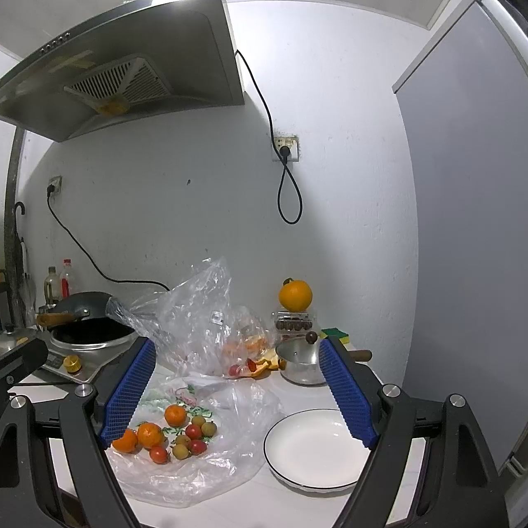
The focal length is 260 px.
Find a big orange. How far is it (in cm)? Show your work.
Position in the image: (295, 295)
Edge pixels: (279, 291), (312, 300)
Apparent size = √((312 - 279)² + (300 - 291)²) = 34 px
Physical size ≈ 9.7 cm
Distance = focal length · physical size / apparent size = 260 · 9.7 / 34 = 74.2 cm
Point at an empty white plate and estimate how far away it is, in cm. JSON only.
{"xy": [313, 447], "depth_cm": 30.5}
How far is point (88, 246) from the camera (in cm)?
89.5
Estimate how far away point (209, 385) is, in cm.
45.1
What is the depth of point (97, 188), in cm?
87.1
